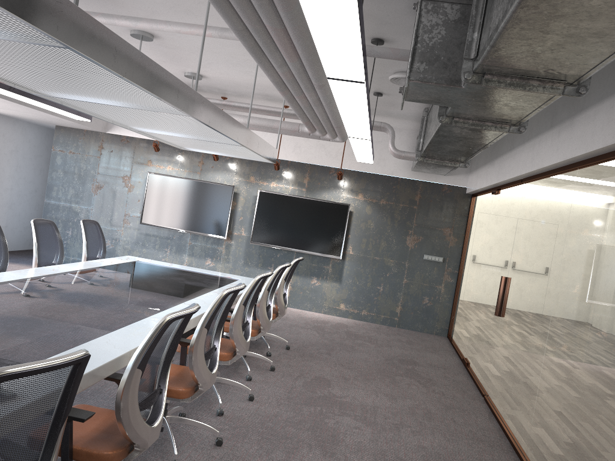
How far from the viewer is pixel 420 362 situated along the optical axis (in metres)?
6.96

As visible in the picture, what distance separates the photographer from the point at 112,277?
5.35m

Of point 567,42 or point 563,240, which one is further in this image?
point 563,240

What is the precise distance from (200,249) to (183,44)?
170 inches

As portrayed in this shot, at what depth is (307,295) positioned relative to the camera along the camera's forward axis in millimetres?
9283

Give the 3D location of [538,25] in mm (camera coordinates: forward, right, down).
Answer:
(2301, 998, -886)

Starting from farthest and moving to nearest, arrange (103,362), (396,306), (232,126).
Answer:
(396,306) → (232,126) → (103,362)

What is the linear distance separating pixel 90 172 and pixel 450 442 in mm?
7949

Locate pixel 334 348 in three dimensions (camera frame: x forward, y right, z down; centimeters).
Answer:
(699, 36, 155)

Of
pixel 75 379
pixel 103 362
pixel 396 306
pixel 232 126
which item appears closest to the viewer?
pixel 75 379

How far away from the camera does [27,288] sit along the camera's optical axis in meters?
4.28

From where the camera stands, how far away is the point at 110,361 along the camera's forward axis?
288 centimetres

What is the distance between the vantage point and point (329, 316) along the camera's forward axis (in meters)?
9.16

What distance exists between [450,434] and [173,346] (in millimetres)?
2900

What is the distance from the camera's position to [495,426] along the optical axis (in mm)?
5031

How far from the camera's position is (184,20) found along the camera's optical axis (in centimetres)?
514

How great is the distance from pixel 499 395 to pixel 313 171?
507 centimetres

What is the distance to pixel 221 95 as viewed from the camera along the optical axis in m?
8.68

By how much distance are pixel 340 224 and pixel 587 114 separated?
216 inches

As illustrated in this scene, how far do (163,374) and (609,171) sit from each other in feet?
10.3

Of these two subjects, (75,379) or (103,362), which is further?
(103,362)

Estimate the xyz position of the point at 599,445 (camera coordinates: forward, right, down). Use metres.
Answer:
(3.09, 1.70, 1.25)

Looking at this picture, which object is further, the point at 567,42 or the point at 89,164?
the point at 89,164
